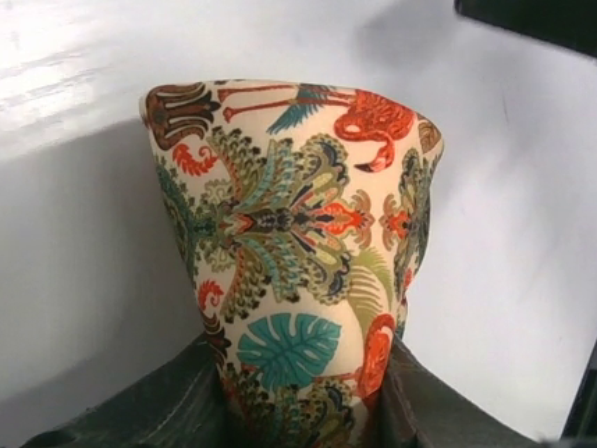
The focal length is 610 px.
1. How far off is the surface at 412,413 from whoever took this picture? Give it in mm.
83 mm
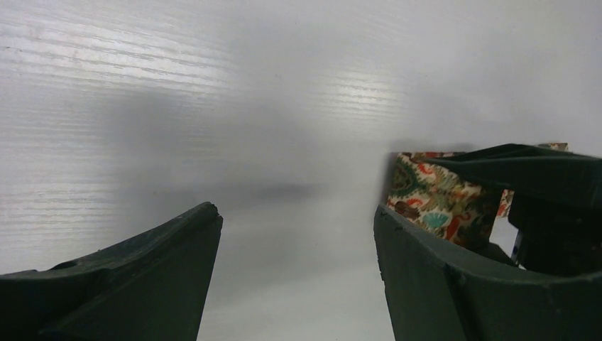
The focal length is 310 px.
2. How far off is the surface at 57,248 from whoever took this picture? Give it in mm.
153 mm
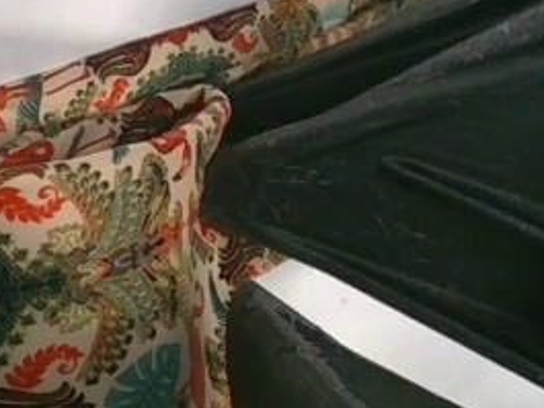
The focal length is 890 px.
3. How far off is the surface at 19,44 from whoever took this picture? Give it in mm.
163 mm
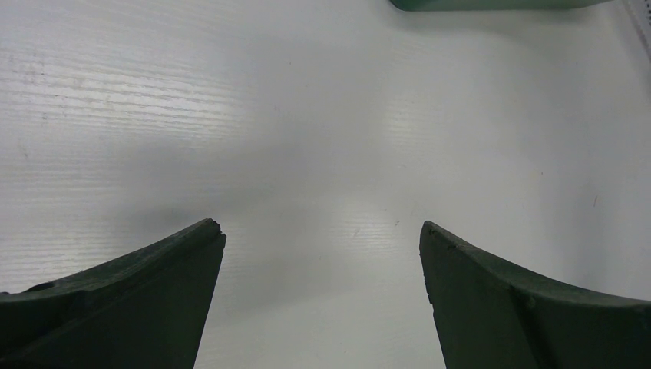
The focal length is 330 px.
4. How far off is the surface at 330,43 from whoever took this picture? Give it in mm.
245 mm
